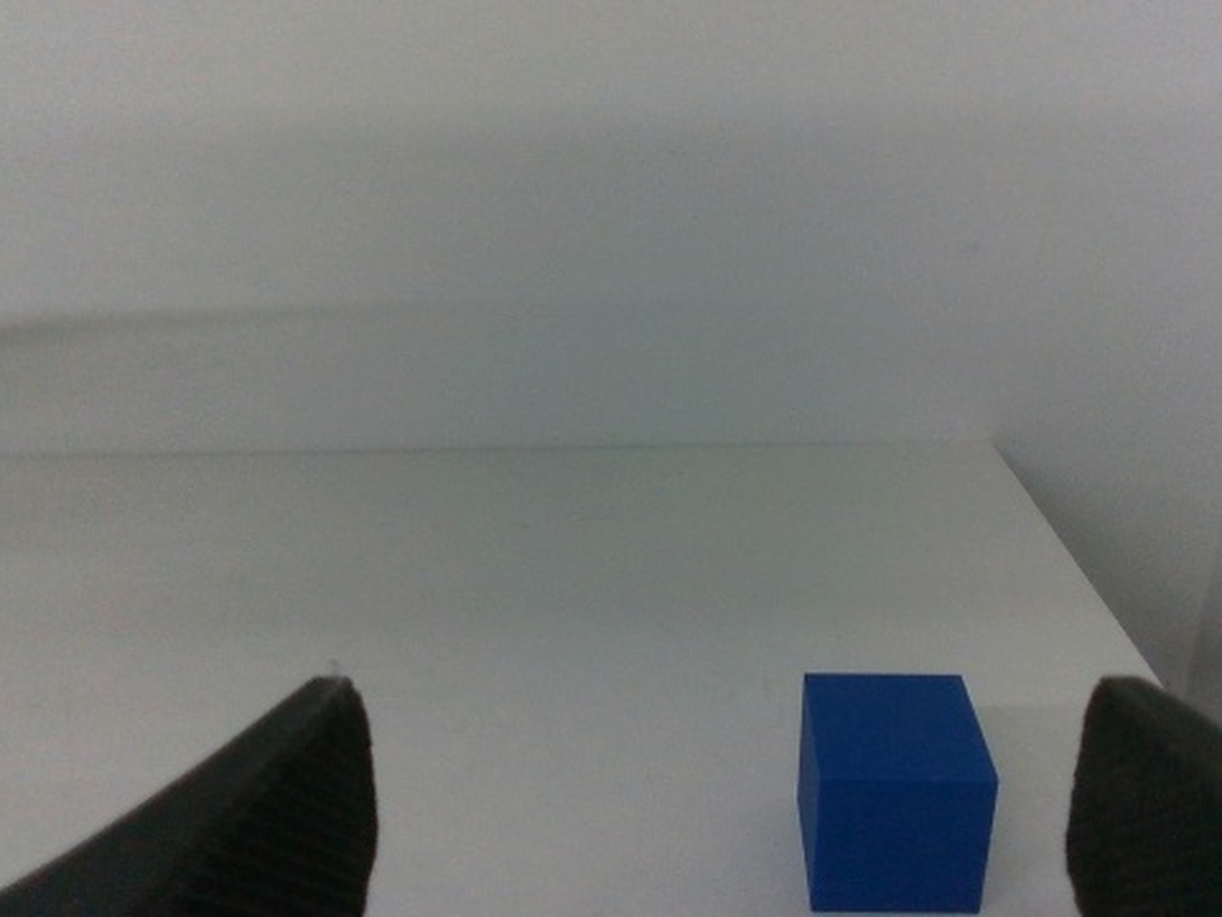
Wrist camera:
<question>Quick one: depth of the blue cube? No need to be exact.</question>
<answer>~31 centimeters</answer>
